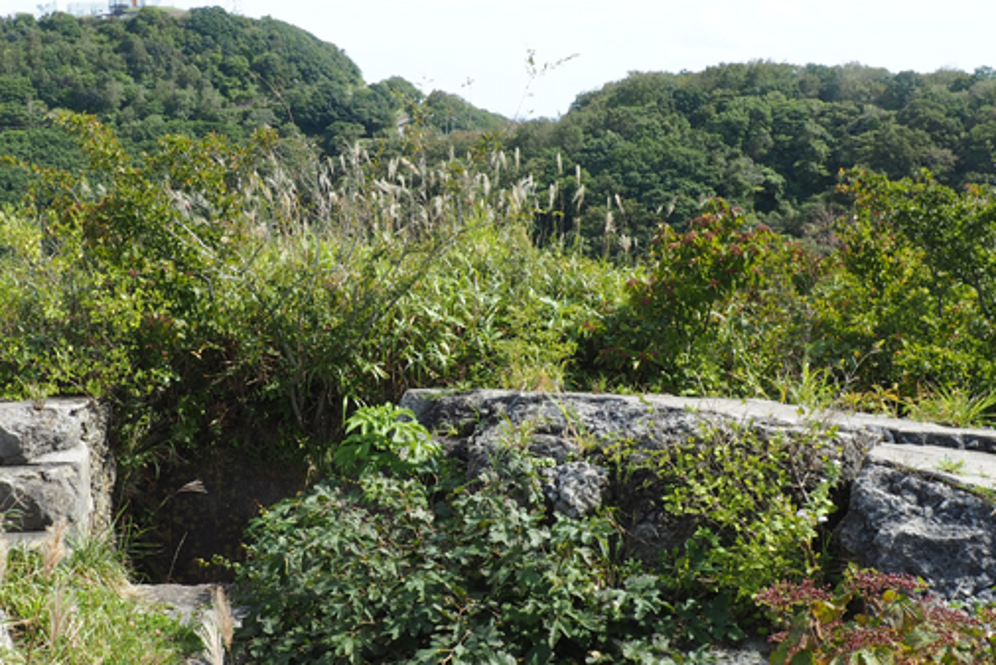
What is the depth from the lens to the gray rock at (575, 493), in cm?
424.6
